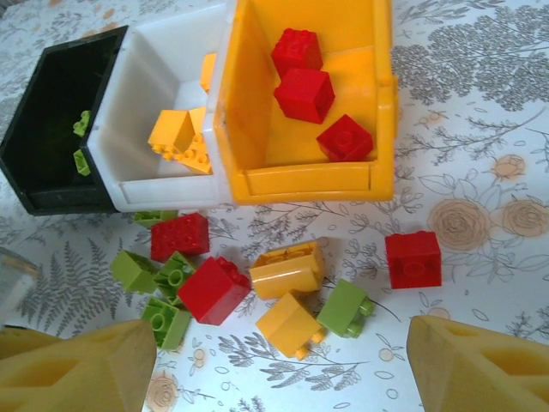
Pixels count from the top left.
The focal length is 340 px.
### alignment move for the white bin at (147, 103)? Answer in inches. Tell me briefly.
Shift 5.1 in to the left and 0.9 in up.

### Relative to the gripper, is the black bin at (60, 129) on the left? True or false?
true

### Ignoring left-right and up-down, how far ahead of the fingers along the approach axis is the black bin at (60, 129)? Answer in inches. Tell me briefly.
About 12.2 in.

